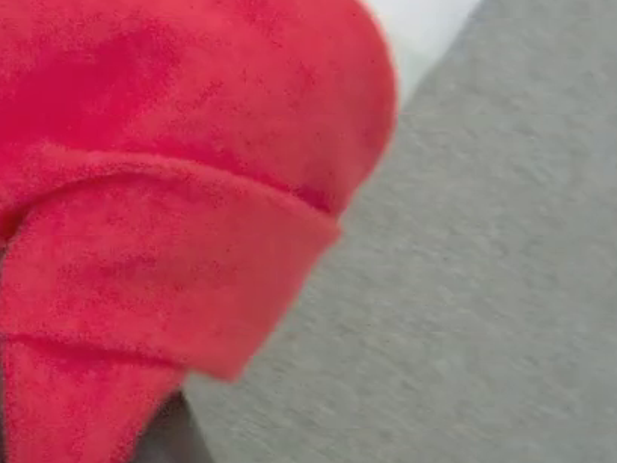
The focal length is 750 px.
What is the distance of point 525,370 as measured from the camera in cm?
23.3

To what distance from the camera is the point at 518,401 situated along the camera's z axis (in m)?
0.230

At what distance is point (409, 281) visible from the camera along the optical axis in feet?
0.696

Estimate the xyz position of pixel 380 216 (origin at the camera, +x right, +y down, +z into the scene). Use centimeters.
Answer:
(1.7, -0.4, 20.9)

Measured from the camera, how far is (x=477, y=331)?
0.736ft

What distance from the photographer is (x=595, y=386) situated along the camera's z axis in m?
0.249

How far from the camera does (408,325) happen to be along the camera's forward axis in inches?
8.27

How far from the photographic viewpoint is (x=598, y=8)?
27.0cm

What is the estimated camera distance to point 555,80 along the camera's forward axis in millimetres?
254

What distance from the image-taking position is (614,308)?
0.257 meters
